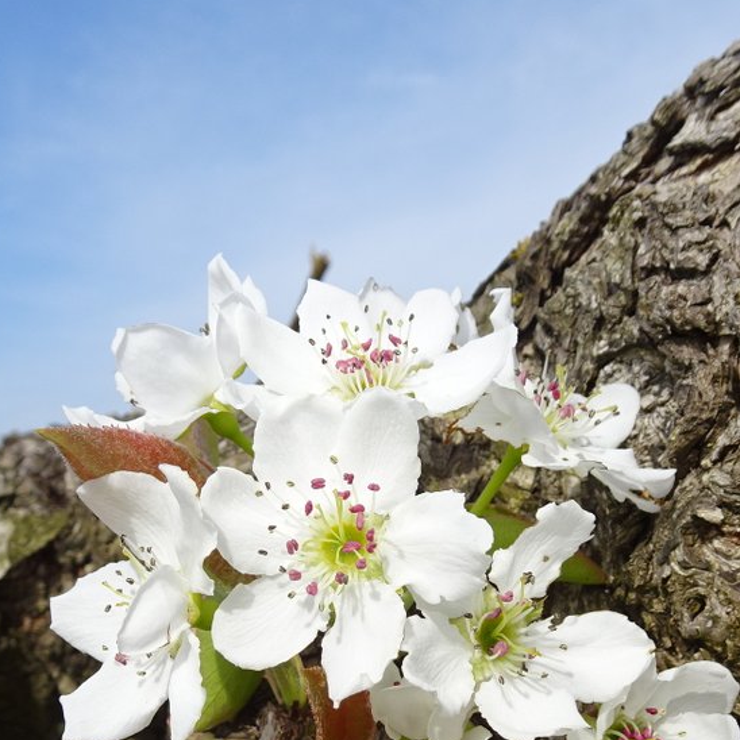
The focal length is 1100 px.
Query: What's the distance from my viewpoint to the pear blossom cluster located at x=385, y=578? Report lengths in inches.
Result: 5 in
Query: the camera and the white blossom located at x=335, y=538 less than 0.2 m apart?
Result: yes
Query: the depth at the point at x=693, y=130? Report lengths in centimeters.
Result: 16 cm
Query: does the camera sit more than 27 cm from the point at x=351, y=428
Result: no
